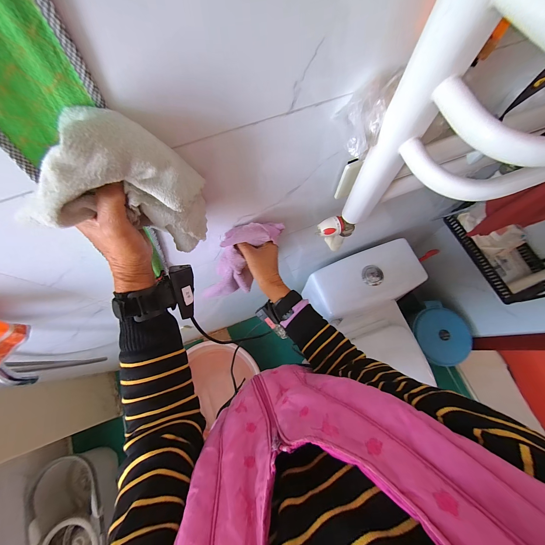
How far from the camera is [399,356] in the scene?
36.91 inches

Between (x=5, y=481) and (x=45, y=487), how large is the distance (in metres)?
0.144

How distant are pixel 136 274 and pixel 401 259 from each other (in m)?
0.825

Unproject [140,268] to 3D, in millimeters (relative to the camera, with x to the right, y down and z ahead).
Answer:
(-149, -4, 268)

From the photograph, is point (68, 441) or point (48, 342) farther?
point (68, 441)

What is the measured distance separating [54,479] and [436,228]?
1.871 m

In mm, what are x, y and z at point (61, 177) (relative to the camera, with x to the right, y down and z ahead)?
(-146, -66, 165)

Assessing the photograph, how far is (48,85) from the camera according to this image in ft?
0.550

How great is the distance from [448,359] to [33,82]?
4.514 ft

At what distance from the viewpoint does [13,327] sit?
0.364m

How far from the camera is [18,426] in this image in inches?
36.55

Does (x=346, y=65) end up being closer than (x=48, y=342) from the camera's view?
Yes

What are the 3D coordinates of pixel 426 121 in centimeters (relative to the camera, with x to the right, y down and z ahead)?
(15.6, -15.4, 24.3)

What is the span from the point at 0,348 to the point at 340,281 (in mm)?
919

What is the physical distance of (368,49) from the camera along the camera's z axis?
0.802 feet

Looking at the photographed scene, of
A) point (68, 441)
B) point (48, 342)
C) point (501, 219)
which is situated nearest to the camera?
point (501, 219)

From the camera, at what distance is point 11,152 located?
18.4cm

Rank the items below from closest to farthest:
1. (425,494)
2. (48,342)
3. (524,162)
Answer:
(425,494)
(524,162)
(48,342)

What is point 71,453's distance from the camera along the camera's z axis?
1.061m

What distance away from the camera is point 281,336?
0.448 m

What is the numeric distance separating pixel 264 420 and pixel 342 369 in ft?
0.469

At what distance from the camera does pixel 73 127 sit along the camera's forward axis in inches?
6.09

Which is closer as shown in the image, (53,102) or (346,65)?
(53,102)
